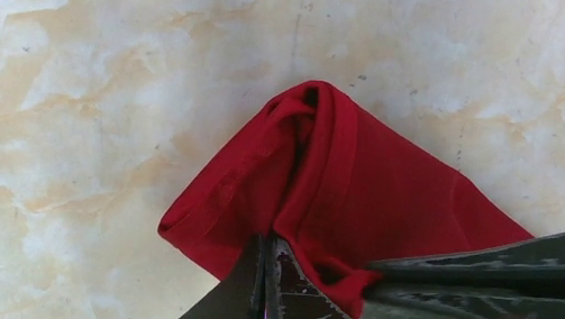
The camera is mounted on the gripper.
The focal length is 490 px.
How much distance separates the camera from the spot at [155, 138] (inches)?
6.5
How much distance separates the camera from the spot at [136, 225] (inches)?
6.5
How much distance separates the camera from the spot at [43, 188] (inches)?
6.1
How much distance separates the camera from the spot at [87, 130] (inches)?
6.2
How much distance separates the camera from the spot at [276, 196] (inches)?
6.0
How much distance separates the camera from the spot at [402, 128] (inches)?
7.5
